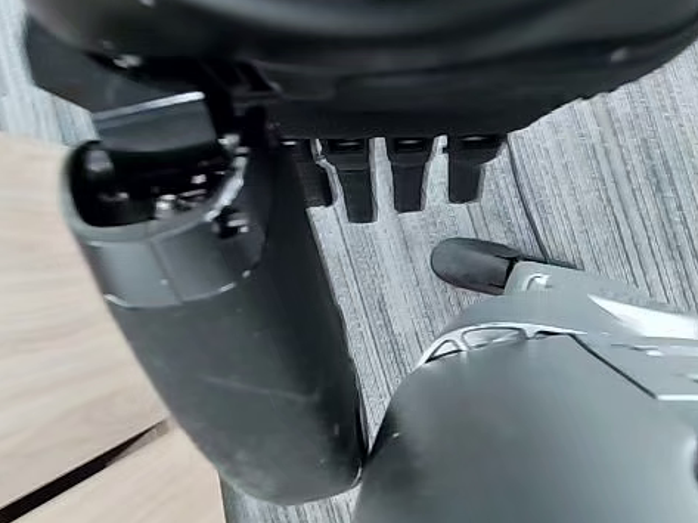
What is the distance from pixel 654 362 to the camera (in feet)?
0.42

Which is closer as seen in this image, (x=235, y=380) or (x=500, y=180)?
(x=235, y=380)

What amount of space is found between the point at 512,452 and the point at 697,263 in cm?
53.1

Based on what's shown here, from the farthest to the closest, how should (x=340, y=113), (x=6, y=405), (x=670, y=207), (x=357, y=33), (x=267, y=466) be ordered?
(x=670, y=207)
(x=6, y=405)
(x=267, y=466)
(x=340, y=113)
(x=357, y=33)

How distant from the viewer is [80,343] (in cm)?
50.7

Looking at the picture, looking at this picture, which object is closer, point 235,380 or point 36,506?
point 235,380

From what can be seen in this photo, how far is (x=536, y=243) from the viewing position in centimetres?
53.2

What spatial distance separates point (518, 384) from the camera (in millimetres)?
119

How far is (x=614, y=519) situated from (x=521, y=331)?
3.57 inches

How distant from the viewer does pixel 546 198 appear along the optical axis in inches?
20.69

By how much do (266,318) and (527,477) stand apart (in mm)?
60

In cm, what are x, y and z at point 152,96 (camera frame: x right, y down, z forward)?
(-2.5, -2.1, 5.8)

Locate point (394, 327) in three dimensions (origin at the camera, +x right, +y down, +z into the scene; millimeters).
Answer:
(61, 88, 594)

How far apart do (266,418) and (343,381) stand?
1.6 cm

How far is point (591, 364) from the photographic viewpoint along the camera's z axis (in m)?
0.13

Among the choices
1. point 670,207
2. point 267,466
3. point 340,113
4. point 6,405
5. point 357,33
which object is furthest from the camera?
point 670,207

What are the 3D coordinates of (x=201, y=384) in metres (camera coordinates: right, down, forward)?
(-0.025, 0.021, 0.078)

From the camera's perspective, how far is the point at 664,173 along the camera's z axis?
49.0cm

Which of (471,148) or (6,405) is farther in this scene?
(6,405)

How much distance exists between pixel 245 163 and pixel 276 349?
0.03m

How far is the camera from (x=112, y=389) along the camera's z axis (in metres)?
0.53

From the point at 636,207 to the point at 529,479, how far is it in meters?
0.52

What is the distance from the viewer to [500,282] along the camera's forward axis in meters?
0.52
